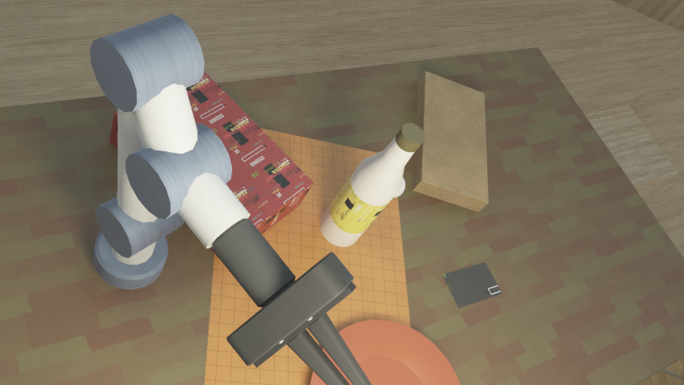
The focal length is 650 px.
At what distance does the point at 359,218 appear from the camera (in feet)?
2.779

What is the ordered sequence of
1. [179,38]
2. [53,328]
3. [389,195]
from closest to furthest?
[179,38], [53,328], [389,195]

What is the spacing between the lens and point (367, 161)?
0.803m

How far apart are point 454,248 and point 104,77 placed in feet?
1.999

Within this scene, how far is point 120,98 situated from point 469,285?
23.80 inches

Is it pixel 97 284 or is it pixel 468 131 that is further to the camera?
pixel 468 131

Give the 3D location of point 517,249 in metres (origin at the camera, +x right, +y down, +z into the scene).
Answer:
(0.279, 0.091, 1.035)

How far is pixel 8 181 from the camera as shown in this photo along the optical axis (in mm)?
779

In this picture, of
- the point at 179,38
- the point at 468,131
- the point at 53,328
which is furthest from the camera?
the point at 468,131

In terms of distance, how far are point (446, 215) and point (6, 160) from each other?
0.620 meters

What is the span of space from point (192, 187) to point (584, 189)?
0.841 metres

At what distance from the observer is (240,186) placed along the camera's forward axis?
0.823 m

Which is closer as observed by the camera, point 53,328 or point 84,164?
point 53,328

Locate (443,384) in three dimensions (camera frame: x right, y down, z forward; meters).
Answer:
(0.132, 0.249, 0.844)

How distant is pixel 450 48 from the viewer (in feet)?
8.776

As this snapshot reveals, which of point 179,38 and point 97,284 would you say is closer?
point 179,38

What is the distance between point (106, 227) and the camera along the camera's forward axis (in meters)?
0.690

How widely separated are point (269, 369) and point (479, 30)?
2334 millimetres

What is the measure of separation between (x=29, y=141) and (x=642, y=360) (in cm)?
94.0

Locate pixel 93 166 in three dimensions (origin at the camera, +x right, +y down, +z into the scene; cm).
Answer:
(-31.8, -3.4, 83.2)

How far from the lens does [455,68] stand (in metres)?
1.217

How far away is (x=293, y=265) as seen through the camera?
2.841ft

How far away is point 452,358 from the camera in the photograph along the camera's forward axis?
0.884m
